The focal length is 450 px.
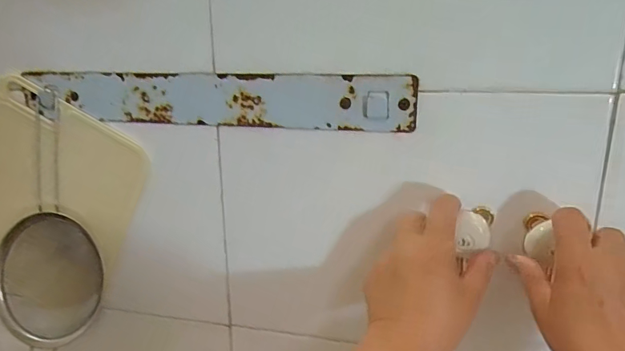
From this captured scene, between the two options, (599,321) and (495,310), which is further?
(495,310)

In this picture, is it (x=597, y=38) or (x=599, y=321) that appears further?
(x=597, y=38)

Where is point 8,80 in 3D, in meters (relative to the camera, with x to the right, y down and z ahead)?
(-0.307, -0.096, 0.457)

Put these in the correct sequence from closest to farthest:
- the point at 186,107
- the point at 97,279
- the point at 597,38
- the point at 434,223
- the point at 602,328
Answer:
the point at 602,328 → the point at 434,223 → the point at 186,107 → the point at 97,279 → the point at 597,38

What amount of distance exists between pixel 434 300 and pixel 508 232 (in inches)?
4.13

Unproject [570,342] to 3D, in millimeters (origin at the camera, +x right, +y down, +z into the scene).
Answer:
(175, 113, 307)

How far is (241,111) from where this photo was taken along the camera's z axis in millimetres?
418

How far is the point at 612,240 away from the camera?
1.078ft

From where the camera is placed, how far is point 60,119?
18.12 inches

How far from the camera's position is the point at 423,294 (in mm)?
334

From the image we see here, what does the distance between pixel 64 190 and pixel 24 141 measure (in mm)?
73

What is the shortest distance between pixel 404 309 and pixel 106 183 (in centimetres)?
33.6

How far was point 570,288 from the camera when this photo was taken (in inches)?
12.21

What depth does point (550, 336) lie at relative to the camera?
0.32 meters

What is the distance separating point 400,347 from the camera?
30.7 cm

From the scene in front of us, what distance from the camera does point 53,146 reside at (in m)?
0.47

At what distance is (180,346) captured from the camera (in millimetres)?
1038

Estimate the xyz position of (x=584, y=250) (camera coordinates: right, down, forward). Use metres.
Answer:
(0.189, 0.052, 0.315)

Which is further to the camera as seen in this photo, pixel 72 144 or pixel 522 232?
pixel 72 144

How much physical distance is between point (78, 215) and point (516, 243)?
43.6 centimetres

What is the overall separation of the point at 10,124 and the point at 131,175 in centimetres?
13.5

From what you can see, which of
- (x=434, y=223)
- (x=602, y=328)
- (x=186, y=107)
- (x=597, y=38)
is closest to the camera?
(x=602, y=328)

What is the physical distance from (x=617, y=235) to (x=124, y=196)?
1.491 feet
